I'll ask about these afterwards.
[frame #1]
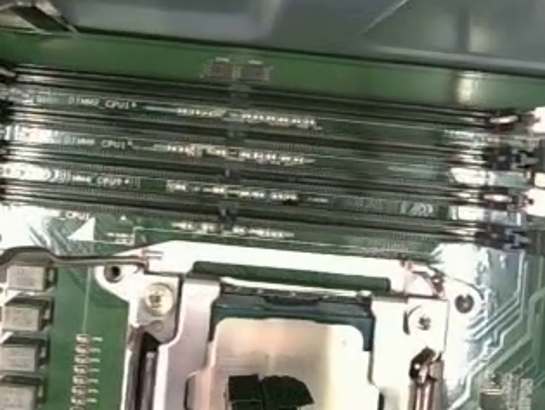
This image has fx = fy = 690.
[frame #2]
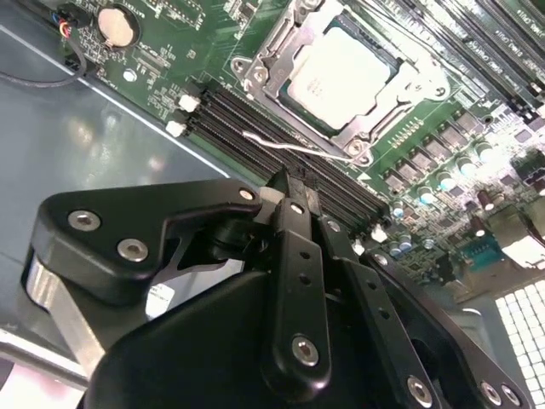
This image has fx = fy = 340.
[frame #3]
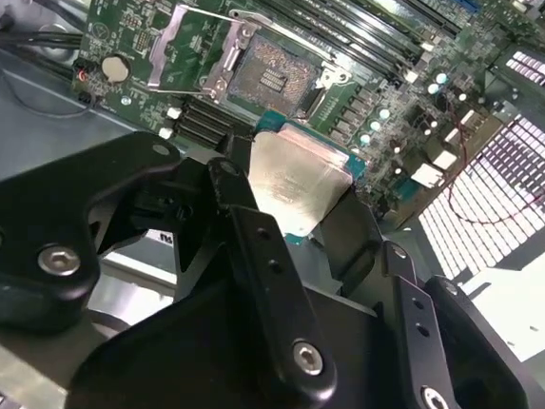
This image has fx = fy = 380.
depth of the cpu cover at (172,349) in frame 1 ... 7.0 inches
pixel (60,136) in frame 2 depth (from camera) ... 6.9 inches
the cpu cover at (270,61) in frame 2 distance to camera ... 7.0 inches
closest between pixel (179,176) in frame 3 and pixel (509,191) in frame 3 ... Pixel (179,176) in frame 3
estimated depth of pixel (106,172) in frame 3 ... 3.2 inches
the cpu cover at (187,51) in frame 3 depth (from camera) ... 11.2 inches
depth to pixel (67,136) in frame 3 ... 10.7 inches
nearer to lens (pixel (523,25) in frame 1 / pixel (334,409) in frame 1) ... Pixel (523,25) in frame 1
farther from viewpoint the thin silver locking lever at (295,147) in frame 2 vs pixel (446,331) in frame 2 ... The thin silver locking lever at (295,147) in frame 2
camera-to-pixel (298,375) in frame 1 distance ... 7.1 inches
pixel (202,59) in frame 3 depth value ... 11.4 inches
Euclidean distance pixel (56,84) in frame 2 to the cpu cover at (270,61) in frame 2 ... 4.7 inches
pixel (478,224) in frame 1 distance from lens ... 7.5 inches
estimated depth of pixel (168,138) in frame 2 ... 8.6 inches
